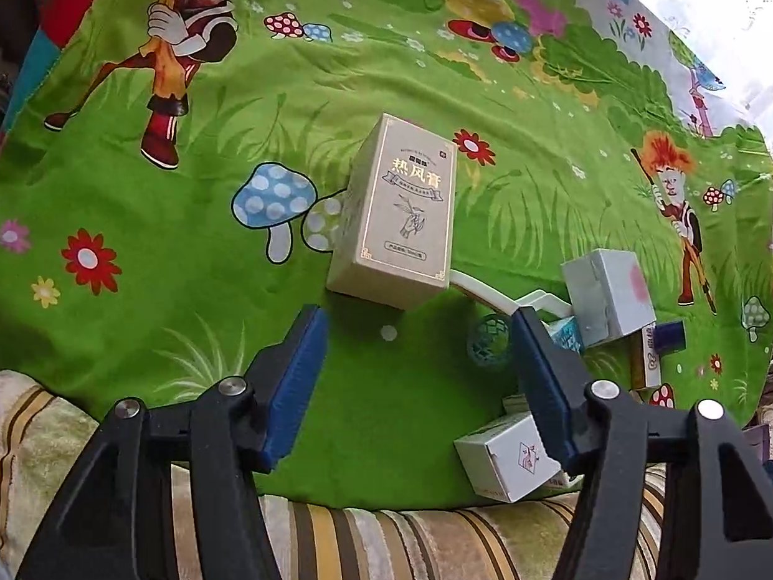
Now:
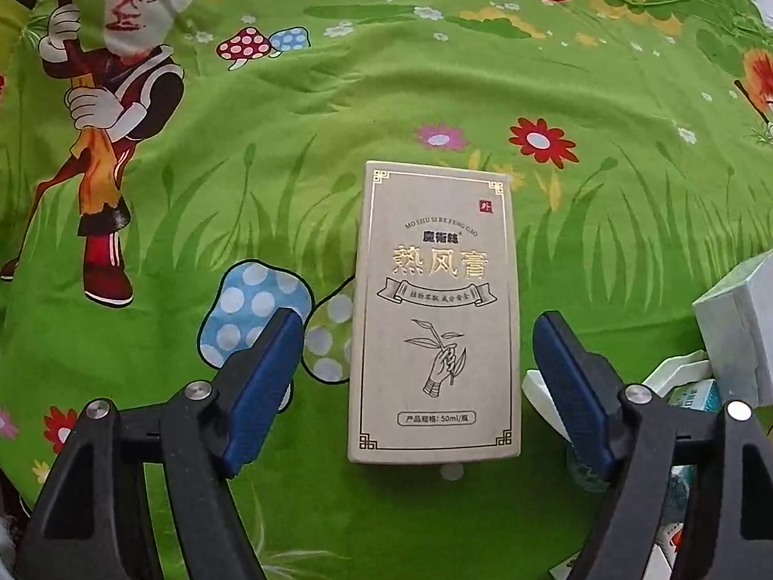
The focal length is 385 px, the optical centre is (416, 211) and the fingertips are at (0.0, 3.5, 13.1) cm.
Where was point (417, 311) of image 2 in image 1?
[402, 191]
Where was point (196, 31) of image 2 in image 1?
[253, 0]
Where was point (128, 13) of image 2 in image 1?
out of view
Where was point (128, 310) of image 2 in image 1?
[171, 172]
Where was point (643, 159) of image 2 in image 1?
[541, 177]
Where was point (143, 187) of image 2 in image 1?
[201, 94]
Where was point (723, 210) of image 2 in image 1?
[596, 226]
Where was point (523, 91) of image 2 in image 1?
[468, 113]
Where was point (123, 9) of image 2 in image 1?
out of view
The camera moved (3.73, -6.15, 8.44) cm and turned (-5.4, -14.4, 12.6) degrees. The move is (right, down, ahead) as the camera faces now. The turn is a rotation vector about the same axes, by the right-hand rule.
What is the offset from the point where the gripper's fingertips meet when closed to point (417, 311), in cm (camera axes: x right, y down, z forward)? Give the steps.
In image 1: (402, 191)
Lens distortion: small
With the camera's turn undone = (402, 191) rotated by (5.4, 14.4, -12.6) degrees = (491, 146)
Disparity in y = 146 - 311 = -165 px
Pixels from centre = 146 - 211 = -65 px
Depth = (focal length * move down - pixels from centre * move ahead) / disparity = (385 * (-6.15) - (-65) * 8.44) / (-165) = (-2367.75 - (-548.6)) / (-165) = -1819.15 / (-165) = 11.0 cm
Right of the camera = (x - centre x) * depth / focal length = (417 - 416) * 11.0 / 385 = 0.0 cm
Down from the camera = (y - centre y) * depth / focal length = (311 - 211) * 11.0 / 385 = 2.9 cm
From the fingertips = (right, down, depth) - fingertips = (0.0, 2.9, 11.0) - (0.0, 3.5, 13.1) = (0.0, -0.6, -2.1) cm
If I closed now, would that point be between the fingertips? maybe
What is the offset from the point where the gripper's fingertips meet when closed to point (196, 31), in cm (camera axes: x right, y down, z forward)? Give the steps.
In image 1: (253, 0)
Lens distortion: significant, but it mostly cancels in the depth
With the camera's turn undone = (253, 0) rotated by (5.4, 14.4, -12.6) degrees = (309, 1)
Disparity in x = 309 - 196 = 113 px
Pixels from centre = 309 - 416 = -107 px
Depth = (focal length * move right - pixels from centre * move ahead) / disparity = (385 * 3.73 - (-107) * 8.44) / 113 = (1436.05 - (-903.08)) / 113 = 2339.13 / 113 = 20.7 cm
Right of the camera ~ -14.8 cm
Down from the camera ~ -12.1 cm
From the fingertips = (right, down, depth) - fingertips = (-14.8, -12.1, 20.7) - (0.0, 3.5, 13.1) = (-14.8, -15.6, 7.6) cm
If I closed now, would that point be between the fingertips? no
